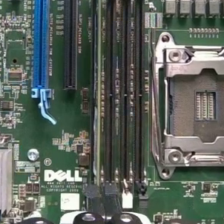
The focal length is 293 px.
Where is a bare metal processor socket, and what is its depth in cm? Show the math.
Location: (206, 98)
Edges: (207, 47), (207, 166)
Size in the image = 166 − 47 = 119 px
Physical size ≈ 8.4 cm
Distance = focal length × physical size ÷ size in the image = 293 × 8.4 ÷ 119 = 20.7 cm
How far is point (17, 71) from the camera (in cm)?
20.9
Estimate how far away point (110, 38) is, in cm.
20.9
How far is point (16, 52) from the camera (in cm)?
21.0
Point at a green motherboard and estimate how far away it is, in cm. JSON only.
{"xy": [21, 147], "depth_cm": 20.7}
